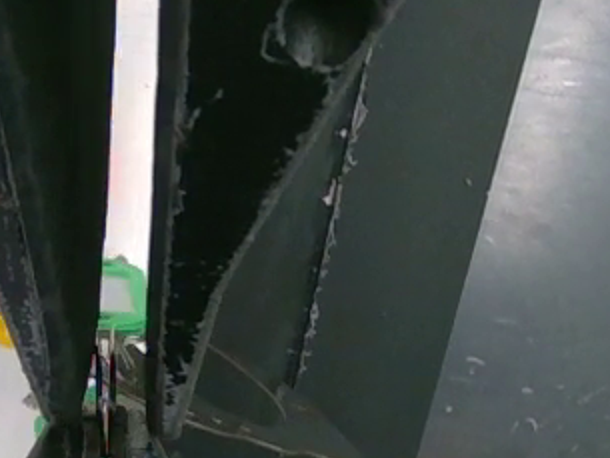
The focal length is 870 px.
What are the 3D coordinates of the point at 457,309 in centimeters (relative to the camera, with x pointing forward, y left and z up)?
(40.5, -6.4, -3.6)

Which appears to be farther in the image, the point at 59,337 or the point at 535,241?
the point at 535,241

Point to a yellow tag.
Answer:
(1, 331)

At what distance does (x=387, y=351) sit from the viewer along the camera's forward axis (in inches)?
15.67

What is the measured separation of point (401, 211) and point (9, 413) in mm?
187

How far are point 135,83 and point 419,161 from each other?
0.124 m

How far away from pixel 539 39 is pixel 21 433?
10.66 inches

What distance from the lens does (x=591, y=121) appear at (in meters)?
0.406

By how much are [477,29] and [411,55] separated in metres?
0.029

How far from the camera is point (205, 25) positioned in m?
0.070

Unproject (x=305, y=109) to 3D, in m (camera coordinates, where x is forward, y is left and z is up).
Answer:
(0.080, 0.000, 0.010)

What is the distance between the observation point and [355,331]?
0.391 metres

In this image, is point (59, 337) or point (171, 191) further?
point (59, 337)

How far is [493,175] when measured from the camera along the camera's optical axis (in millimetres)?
397

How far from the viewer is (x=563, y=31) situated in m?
0.394

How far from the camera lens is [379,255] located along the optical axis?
15.27 inches

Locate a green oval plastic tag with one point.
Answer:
(123, 297)

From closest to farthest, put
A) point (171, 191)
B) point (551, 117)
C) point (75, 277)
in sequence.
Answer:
point (171, 191)
point (75, 277)
point (551, 117)

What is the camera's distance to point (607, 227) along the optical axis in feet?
1.376
